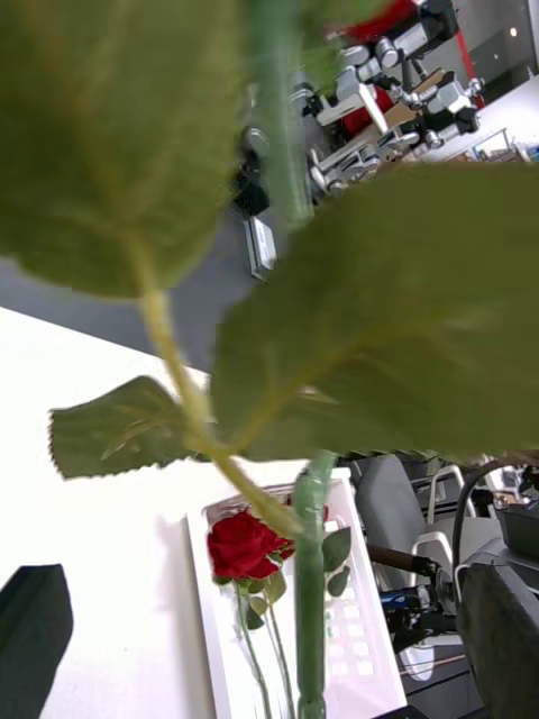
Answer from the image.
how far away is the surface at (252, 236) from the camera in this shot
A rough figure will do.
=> 2.7 metres
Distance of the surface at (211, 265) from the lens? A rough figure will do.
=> 2.3 metres
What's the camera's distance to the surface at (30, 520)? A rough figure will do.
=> 0.4 metres
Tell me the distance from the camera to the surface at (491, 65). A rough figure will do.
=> 5.1 metres
